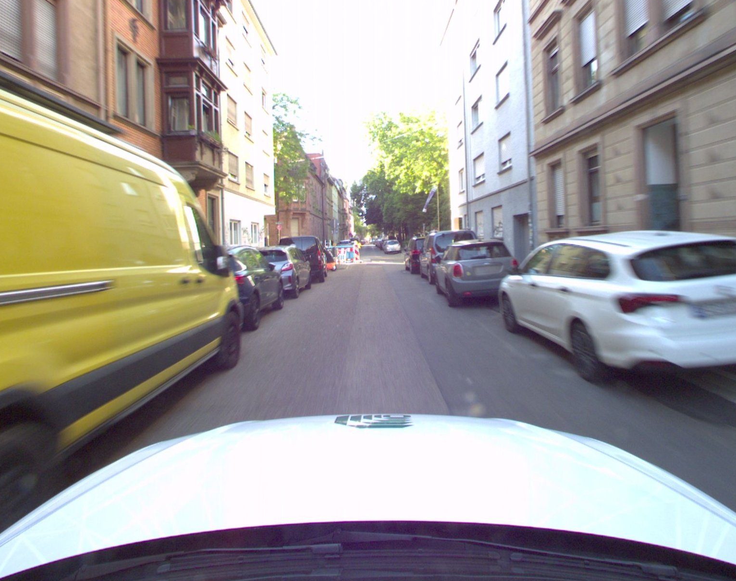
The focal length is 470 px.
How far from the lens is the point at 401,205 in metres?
56.4

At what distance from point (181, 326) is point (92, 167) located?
1.71 m

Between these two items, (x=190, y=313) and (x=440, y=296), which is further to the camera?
(x=440, y=296)

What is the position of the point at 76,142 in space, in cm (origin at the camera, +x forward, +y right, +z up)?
(293, -190, 96)

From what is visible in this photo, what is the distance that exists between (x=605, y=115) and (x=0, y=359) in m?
11.4

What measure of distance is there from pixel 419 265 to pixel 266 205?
13.2 m

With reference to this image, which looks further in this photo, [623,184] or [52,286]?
[623,184]

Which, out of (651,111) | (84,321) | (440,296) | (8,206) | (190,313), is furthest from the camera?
(440,296)

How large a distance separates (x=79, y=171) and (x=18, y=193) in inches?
24.1

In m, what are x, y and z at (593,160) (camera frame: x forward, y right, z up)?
(11.89, 5.89, 3.40)

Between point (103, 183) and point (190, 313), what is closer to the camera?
point (103, 183)

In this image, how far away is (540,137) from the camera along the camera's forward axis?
14488 millimetres

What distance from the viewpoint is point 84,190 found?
9.76 feet

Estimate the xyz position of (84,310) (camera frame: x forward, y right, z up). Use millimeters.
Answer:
(2937, -1772, -106)

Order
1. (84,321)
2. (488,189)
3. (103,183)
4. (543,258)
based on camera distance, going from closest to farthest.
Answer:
(84,321), (103,183), (543,258), (488,189)

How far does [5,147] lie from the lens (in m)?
2.32

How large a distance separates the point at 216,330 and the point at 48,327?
2758 mm

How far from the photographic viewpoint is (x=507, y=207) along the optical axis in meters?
18.5

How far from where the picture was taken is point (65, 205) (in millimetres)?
2762

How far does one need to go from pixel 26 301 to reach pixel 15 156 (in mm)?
766

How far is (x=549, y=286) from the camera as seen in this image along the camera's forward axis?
19.0 feet

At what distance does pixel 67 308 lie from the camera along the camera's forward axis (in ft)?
9.06

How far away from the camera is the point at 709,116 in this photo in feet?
23.9
